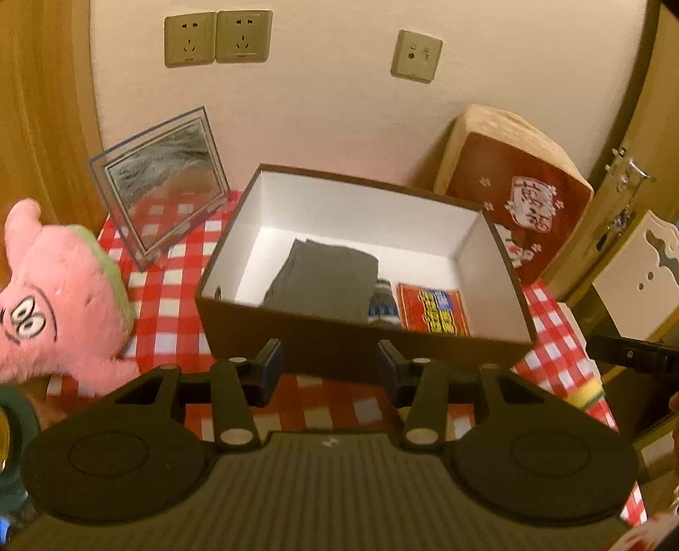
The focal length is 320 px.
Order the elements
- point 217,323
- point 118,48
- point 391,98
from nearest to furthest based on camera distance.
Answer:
point 217,323 → point 118,48 → point 391,98

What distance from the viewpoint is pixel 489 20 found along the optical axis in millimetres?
403

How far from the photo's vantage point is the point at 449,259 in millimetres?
523

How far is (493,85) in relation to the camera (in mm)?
509

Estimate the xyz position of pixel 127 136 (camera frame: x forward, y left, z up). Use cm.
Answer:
(45.1, 36.7, 24.2)

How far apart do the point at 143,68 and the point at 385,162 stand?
1.635ft

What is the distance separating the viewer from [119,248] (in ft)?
1.405

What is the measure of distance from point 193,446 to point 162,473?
0.010 meters

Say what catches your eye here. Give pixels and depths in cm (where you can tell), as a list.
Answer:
- flat red-and-yellow printed packet (433,307): 43.7 cm
- red-and-white checked tablecloth (170,297): 38.8 cm
- striped blue-and-grey sock (384,303): 40.9 cm
- folded dark grey cloth (325,276): 43.3 cm
- pink watermelon-shaped plush toy (55,297)

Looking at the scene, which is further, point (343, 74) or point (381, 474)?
point (343, 74)

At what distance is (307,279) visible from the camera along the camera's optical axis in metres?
0.428

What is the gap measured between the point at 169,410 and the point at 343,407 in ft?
0.958

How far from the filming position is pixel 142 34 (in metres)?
0.333

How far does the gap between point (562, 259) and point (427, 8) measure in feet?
2.901

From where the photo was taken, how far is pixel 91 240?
0.274 meters

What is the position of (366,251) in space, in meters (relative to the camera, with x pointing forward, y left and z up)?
(0.505, -0.057, 0.029)

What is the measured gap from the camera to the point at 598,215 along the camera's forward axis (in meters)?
0.703

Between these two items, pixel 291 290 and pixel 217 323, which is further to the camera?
pixel 291 290
